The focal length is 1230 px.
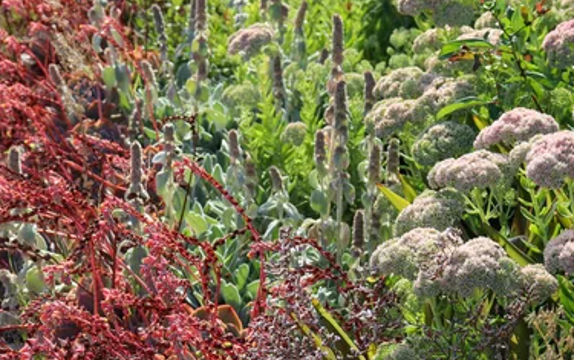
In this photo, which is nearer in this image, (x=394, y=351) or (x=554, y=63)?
(x=394, y=351)

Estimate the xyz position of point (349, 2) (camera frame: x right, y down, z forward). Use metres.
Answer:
(0.29, -0.83, 5.74)

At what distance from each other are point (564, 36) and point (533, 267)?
0.99 m

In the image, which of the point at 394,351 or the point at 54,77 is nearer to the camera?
the point at 394,351

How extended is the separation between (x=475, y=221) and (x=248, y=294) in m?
0.75

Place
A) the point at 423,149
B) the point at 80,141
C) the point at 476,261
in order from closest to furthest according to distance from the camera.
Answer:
the point at 476,261 → the point at 423,149 → the point at 80,141

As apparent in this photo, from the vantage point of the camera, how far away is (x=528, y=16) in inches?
164

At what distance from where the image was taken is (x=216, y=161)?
4.64m

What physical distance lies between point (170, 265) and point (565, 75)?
1.49 m

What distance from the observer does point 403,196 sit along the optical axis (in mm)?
3881

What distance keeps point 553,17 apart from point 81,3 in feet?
7.82

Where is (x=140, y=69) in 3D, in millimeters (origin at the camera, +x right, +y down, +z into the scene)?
(-578, -433, 4860)

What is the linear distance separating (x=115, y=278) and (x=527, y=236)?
1.19 m

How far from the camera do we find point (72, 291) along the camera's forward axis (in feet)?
12.3

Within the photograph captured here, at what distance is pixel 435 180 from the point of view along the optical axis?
122 inches

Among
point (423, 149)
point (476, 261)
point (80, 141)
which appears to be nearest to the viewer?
point (476, 261)

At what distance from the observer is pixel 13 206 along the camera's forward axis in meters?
3.51

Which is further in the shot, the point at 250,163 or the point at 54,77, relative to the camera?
the point at 54,77

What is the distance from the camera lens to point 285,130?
4322 mm

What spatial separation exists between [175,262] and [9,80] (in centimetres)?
194

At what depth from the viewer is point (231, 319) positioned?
3594mm

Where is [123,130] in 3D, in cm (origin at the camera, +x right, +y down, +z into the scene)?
(-66, -20, 496)

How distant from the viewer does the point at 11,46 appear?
17.2 feet
